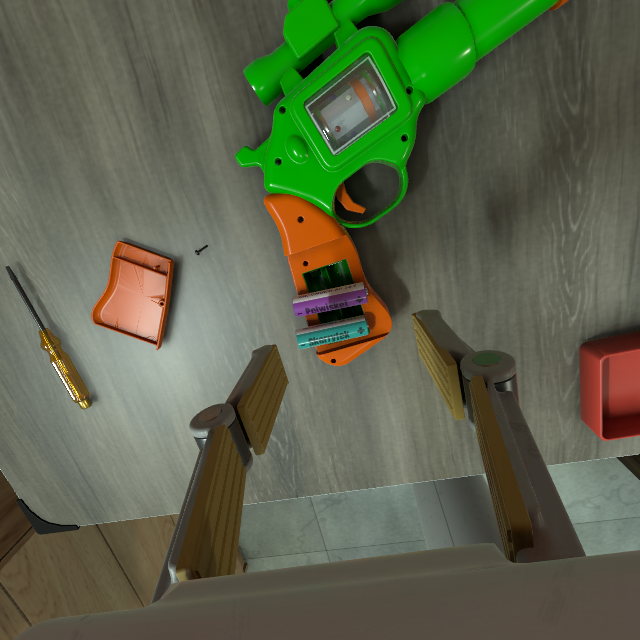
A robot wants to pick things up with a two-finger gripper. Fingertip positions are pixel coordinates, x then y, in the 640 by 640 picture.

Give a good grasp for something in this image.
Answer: [[35, 344], [71, 334]]

